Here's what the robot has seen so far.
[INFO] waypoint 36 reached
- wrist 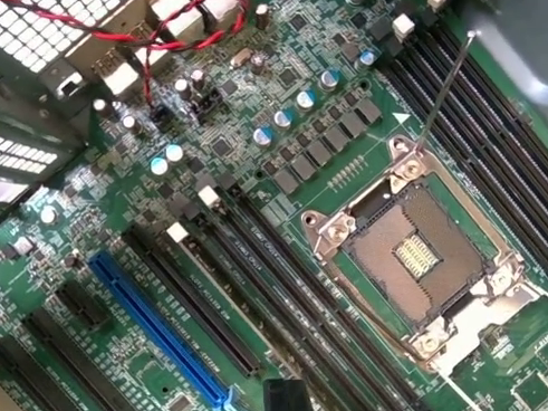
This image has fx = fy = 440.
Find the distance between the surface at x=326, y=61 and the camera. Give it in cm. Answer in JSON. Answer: {"answer_cm": 21.7}
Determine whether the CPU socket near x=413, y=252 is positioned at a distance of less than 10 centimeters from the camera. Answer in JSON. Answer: {"answer": false}
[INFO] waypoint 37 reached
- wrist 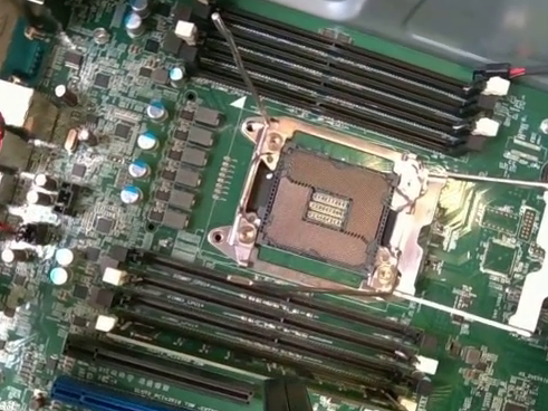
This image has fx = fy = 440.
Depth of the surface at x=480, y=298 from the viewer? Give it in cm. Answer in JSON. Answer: {"answer_cm": 22.4}
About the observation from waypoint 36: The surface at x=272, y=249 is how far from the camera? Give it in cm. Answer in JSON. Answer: {"answer_cm": 21.1}
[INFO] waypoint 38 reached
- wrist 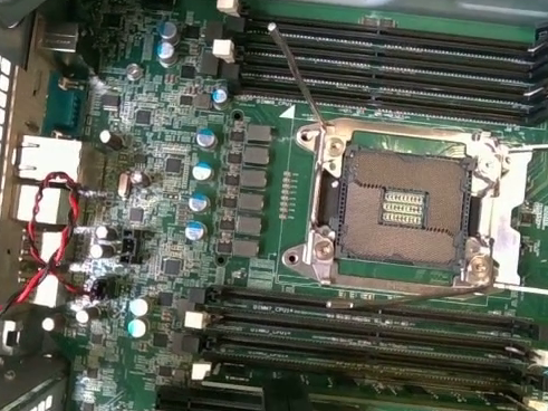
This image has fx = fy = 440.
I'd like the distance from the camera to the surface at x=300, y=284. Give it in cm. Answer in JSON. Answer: {"answer_cm": 19.9}
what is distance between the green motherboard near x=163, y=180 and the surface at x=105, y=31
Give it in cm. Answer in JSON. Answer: {"answer_cm": 7.6}
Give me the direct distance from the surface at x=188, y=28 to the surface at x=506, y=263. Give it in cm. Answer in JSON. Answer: {"answer_cm": 17.7}
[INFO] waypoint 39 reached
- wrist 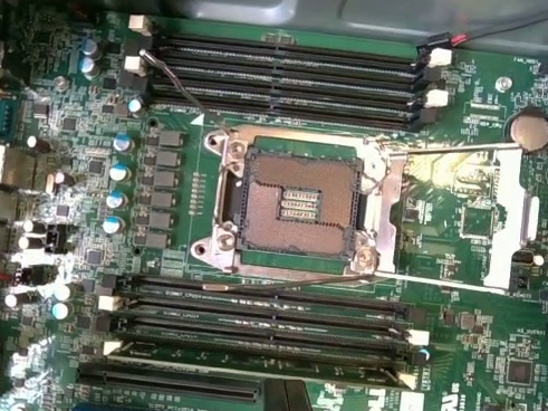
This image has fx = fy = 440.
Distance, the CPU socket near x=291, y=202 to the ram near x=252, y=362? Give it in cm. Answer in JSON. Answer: {"answer_cm": 8.1}
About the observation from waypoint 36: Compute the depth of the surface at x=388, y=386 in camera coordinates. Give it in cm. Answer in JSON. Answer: {"answer_cm": 21.4}
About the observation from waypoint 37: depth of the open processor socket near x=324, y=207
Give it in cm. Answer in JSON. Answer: {"answer_cm": 21.9}
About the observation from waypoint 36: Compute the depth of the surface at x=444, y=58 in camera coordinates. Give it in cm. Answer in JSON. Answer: {"answer_cm": 21.8}
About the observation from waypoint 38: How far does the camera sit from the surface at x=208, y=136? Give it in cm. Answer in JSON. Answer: {"answer_cm": 19.5}
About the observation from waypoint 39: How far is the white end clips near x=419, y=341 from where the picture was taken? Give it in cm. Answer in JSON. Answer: {"answer_cm": 20.6}
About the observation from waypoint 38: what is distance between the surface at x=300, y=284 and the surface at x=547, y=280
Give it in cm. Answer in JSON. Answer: {"answer_cm": 11.3}
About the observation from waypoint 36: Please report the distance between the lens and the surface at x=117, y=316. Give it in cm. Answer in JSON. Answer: {"answer_cm": 20.5}
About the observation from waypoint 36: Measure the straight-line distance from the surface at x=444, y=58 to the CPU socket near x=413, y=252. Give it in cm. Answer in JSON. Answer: {"answer_cm": 9.4}
